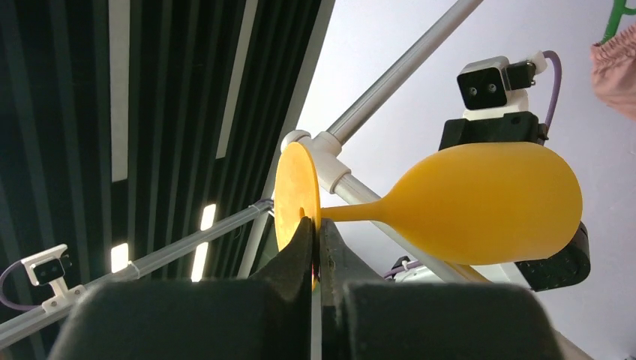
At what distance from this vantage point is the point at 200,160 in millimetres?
2341

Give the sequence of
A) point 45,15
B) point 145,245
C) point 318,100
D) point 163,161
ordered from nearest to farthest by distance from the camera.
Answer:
point 318,100 < point 45,15 < point 163,161 < point 145,245

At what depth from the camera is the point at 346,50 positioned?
79.6 centimetres

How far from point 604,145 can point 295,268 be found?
0.687 metres

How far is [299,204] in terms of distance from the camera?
0.165 m

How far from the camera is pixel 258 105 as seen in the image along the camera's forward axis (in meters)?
2.456

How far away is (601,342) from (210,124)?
2174 millimetres

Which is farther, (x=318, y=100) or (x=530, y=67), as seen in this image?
(x=318, y=100)

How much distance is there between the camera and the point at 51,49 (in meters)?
1.320

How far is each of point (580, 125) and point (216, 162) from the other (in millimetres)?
2286

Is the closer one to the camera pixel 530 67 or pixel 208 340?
pixel 208 340

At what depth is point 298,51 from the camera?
2.463 metres

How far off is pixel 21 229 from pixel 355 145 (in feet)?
5.913

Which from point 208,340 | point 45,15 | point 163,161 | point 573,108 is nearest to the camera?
point 208,340

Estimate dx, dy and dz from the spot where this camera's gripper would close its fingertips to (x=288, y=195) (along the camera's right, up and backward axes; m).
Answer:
(-0.017, 0.012, -0.032)

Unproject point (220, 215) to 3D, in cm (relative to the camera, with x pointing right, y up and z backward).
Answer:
(-90.2, -28.5, -289.9)

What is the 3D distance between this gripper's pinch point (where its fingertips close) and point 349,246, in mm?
862

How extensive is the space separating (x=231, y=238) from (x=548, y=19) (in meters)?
3.117

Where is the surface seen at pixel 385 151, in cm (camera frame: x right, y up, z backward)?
(16.1, 8.0, -81.7)

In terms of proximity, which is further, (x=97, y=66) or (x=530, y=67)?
(x=97, y=66)

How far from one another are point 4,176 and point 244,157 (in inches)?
58.89

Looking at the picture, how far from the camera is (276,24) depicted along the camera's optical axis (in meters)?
2.145

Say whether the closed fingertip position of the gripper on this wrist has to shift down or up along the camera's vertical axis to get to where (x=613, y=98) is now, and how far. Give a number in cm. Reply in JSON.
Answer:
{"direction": "up", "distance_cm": 14.3}

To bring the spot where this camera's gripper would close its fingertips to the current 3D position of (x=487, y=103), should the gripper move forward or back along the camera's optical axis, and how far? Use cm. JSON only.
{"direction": "forward", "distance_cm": 16.7}

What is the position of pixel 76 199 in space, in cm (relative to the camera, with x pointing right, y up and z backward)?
(-134.2, -8.8, -175.9)

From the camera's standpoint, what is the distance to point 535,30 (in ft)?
1.847

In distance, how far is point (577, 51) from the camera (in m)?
0.537
